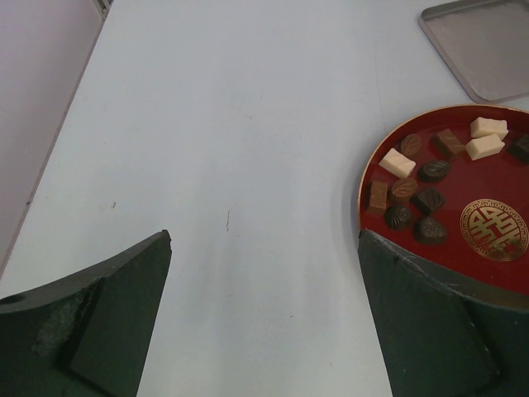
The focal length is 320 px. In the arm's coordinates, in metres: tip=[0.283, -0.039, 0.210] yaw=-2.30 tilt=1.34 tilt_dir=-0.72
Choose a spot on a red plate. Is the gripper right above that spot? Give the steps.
Red plate: pixel (485, 190)
Where the gripper would land: (275, 305)
Offset right in the image: about 0.242 m
Offset up in the image: about 0.121 m
Image right, in the arm's axes = (cos(yaw), sin(yaw)) = (cos(-2.30), sin(-2.30)) = (-0.666, -0.746)
Image up, in the arm's axes = (-sin(yaw), cos(yaw)) = (0.746, -0.666)
Move = offset right * image right + offset up * image up = 0.242 * (-0.666, -0.746) + 0.121 * (0.746, -0.666) = (-0.071, -0.261) m
Target = tip + move = (0.283, -0.039) + (-0.071, -0.261) = (0.212, -0.300) m
Length of the move = sqrt((-0.071)^2 + (-0.261)^2) = 0.270 m
Lined up (within 0.02 m)? 0.270 >= 0.02, so no
